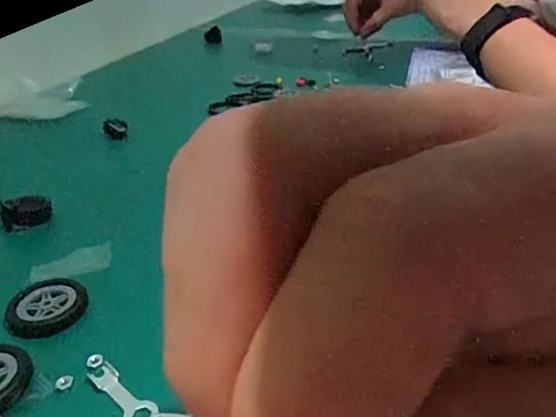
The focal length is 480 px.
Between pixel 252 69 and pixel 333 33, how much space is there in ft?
0.49

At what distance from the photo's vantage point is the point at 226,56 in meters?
0.83

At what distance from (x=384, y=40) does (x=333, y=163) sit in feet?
2.38

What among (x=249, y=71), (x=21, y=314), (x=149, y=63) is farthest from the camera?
(x=249, y=71)

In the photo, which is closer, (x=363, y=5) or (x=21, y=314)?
(x=21, y=314)

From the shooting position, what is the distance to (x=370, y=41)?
745 mm

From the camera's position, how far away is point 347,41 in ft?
2.59

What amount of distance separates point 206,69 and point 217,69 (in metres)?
0.03

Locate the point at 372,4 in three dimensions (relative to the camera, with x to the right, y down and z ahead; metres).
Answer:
(0.152, -0.328, 0.771)

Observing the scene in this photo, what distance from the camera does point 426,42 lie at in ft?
2.41

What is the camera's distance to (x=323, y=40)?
0.80 m

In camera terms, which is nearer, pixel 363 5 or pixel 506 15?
pixel 506 15

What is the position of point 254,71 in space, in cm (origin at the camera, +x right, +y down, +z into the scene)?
(-4.1, -24.0, 84.0)

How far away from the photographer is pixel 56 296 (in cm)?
24.8

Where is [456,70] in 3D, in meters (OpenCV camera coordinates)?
(0.227, -0.175, 0.609)

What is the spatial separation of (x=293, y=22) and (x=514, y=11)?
0.56 m

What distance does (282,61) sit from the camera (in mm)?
813

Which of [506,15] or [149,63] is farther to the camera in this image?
[149,63]

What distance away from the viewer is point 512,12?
45.0 cm

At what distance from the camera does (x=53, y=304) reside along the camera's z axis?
24.3 cm

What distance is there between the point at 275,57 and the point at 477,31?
388 mm

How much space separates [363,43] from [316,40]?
98 millimetres

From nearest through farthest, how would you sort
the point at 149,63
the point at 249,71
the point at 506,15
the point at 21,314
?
the point at 21,314
the point at 506,15
the point at 149,63
the point at 249,71
